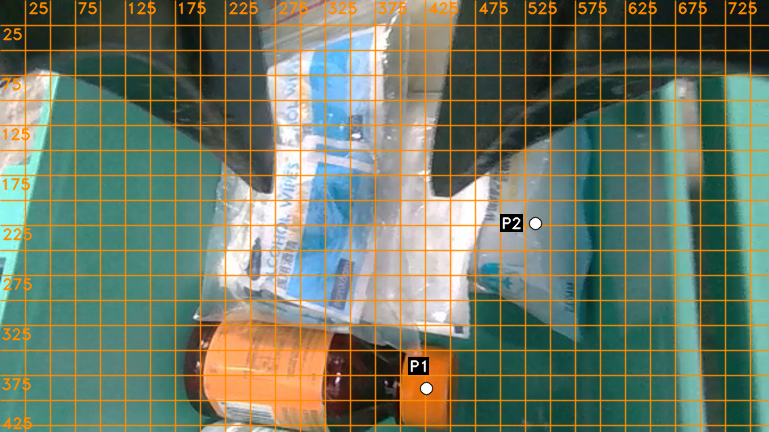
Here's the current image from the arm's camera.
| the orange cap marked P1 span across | 1.8 centimetres. |
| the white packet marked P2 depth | 18.7 centimetres. |
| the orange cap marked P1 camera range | 18.0 centimetres. |
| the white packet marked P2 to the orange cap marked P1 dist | 6.9 centimetres. |
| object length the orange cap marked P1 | 2.7 centimetres. |
